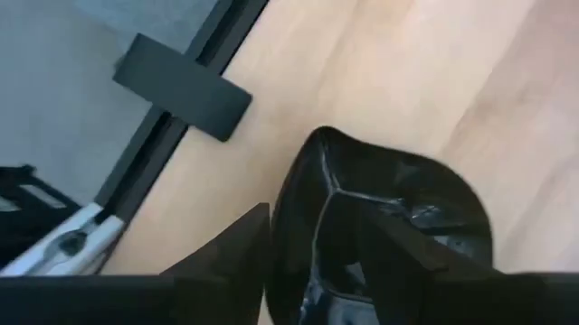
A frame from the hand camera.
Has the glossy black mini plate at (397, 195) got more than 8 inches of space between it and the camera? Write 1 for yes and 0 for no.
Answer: 0
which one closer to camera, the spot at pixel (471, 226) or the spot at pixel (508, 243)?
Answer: The spot at pixel (471, 226).
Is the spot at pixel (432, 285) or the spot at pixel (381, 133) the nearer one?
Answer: The spot at pixel (432, 285).
